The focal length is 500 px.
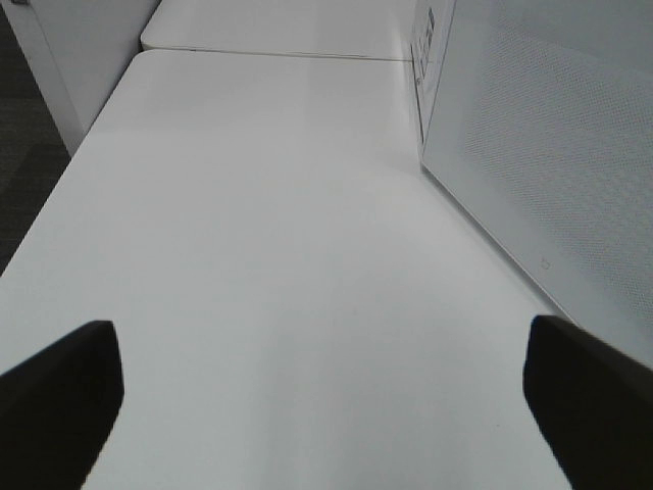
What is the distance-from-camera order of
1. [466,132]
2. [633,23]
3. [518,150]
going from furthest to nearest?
[466,132]
[518,150]
[633,23]

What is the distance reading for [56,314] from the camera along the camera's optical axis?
0.414m

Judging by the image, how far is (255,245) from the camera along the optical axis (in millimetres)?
466

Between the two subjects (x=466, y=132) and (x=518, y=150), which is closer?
(x=518, y=150)

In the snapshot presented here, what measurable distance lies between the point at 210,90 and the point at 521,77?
39.8cm

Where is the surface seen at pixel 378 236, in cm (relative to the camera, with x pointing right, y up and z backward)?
(5.0, -1.3, -47.3)

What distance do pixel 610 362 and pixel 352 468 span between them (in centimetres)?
27.8

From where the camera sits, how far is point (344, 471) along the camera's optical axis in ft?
1.094

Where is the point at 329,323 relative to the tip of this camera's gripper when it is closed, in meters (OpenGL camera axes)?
(0.004, -0.050, -0.289)

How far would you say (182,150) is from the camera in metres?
0.558

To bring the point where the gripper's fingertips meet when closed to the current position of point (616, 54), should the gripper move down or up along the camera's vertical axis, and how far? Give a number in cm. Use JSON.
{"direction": "up", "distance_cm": 12.9}

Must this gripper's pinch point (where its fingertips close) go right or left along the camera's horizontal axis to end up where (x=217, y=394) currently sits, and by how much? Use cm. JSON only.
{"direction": "left", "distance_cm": 7.8}

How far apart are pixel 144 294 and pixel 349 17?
1.741ft

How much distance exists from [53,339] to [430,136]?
0.372 meters

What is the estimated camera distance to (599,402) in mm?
94

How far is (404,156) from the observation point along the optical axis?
1.803 feet

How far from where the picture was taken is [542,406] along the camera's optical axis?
0.115 m

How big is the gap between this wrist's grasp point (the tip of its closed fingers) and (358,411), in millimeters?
262

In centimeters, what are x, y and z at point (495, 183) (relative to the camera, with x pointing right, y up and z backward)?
(14.6, 3.4, -43.1)

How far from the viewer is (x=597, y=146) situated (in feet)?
1.069

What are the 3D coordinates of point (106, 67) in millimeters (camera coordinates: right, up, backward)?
(-264, 188, -615)

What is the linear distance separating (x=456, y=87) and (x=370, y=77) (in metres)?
0.236

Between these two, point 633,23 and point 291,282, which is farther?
point 291,282

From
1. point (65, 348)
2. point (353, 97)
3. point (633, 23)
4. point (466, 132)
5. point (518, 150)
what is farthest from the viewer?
point (353, 97)

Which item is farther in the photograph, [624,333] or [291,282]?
[291,282]

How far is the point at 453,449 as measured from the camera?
344 millimetres

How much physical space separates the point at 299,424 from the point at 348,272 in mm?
139
